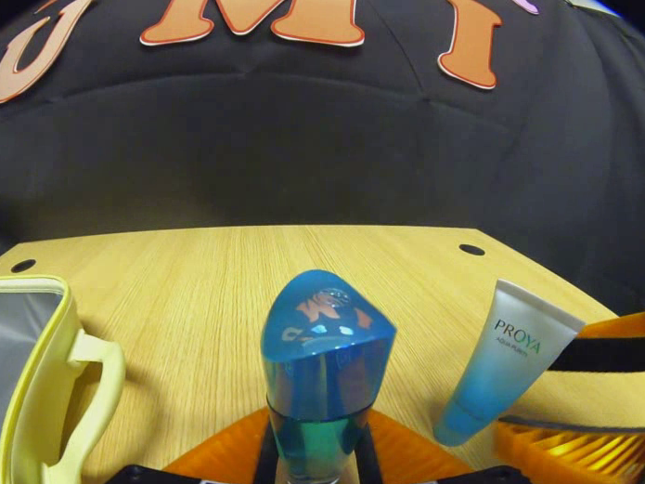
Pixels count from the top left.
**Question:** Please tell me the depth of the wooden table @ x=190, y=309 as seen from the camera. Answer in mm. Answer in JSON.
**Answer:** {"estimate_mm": 302}

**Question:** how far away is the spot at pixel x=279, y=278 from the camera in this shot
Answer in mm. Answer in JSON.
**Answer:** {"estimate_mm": 391}

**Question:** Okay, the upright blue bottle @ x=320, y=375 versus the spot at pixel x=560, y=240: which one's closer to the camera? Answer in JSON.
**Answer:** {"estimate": "upright blue bottle @ x=320, y=375"}

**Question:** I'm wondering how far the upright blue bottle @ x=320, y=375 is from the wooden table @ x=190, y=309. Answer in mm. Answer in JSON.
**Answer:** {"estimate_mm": 277}

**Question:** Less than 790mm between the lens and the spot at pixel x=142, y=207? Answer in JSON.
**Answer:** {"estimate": true}

